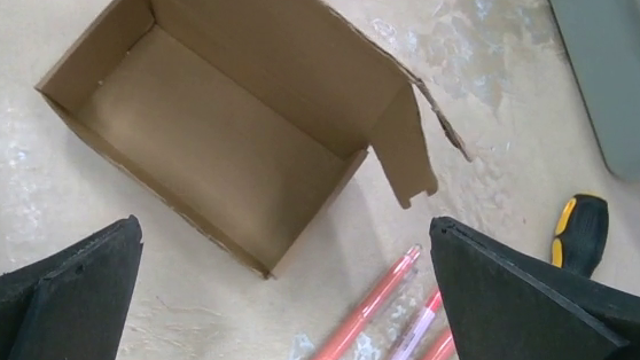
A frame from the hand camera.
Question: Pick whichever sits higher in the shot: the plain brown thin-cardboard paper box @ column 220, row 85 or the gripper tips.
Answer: The plain brown thin-cardboard paper box @ column 220, row 85.

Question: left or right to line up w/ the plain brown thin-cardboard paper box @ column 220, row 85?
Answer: Left.

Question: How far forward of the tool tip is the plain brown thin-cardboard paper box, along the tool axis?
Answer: 18.8 cm.

